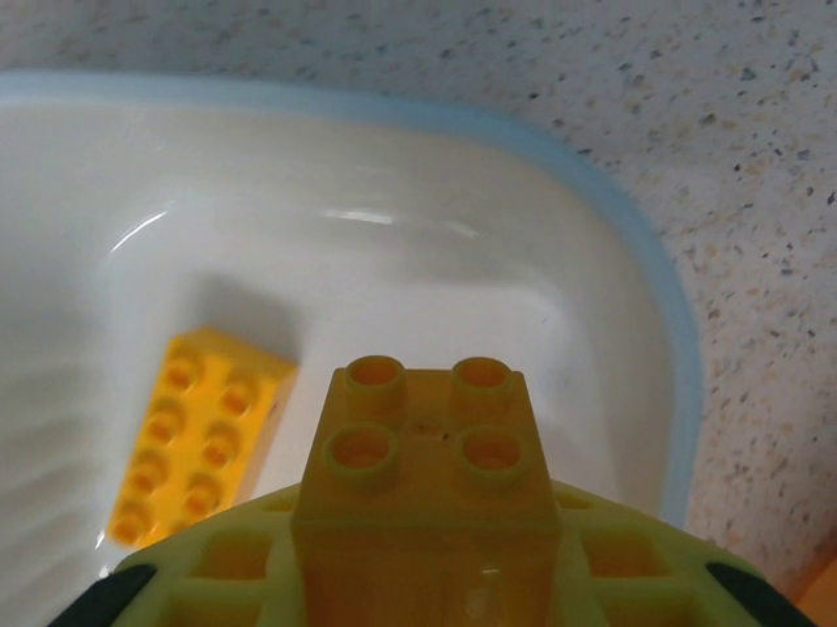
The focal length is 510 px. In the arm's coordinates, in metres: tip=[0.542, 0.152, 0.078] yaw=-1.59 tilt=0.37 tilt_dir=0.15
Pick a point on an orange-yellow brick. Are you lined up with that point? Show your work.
Orange-yellow brick: pixel (425, 485)
Where the gripper would land: (428, 508)
Offset right in the picture ≈ 0.002 m
Offset up in the picture ≈ 0.014 m
Picture right, in the arm's axes = (cos(yaw), sin(yaw)) = (cos(-1.59), sin(-1.59)) = (-0.019, -1.000)
Picture up, in the arm's axes = (-sin(yaw), cos(yaw)) = (1.000, -0.019)
Move = offset right * picture right + offset up * picture up = 0.002 * (-0.019, -1.000) + 0.014 * (1.000, -0.019) = (0.014, -0.002) m
New position = tip + move = (0.542, 0.152) + (0.014, -0.002) = (0.556, 0.150) m
Distance to move = sqrt(0.014^2 + (-0.002)^2) = 0.014 m
Lined up (within 0.02 m)? 0.014 < 0.02, so yes
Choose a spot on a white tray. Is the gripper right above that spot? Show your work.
White tray: pixel (432, 274)
Where the gripper would land: (428, 508)
Offset right in the picture ≈ -0.002 m
Offset up in the picture ≈ 0.042 m
Picture right, in the arm's axes = (cos(yaw), sin(yaw)) = (cos(-1.59), sin(-1.59)) = (-0.019, -1.000)
Picture up, in the arm's axes = (-sin(yaw), cos(yaw)) = (1.000, -0.019)
Move = offset right * picture right + offset up * picture up = -0.002 * (-0.019, -1.000) + 0.042 * (1.000, -0.019) = (0.042, 0.001) m
New position = tip + move = (0.542, 0.152) + (0.042, 0.001) = (0.584, 0.153) m
Distance to move = sqrt(0.042^2 + 0.001^2) = 0.042 m
Lined up (within 0.02 m)? 0.042 >= 0.02, so no
